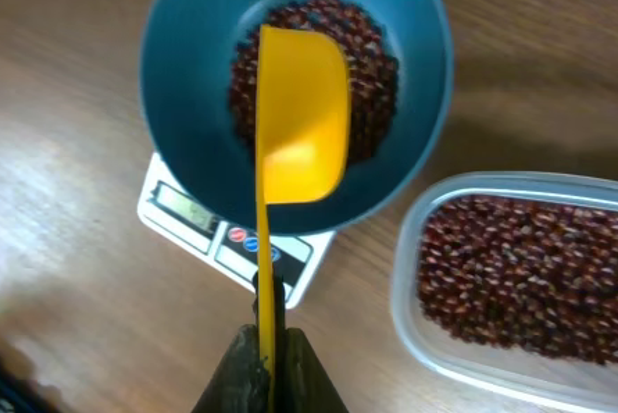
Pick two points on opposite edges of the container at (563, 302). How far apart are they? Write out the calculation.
Real span ≈ 12.2 cm
Endpoints: (547, 405), (584, 177)
Span in pixels = √((584 − 547)² + (405 − 177)²) = 231 px
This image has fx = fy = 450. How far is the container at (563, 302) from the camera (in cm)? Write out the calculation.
Distance = focal length × real span / span in pixels = 450 × 12.2 / 231 = 23.8 cm
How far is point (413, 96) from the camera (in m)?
0.263
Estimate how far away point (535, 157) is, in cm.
28.8
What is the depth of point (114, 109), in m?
0.389
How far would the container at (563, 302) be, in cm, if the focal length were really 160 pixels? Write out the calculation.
Distance = focal length × real span / span in pixels = 160 × 12.2 / 231 = 8.5 cm
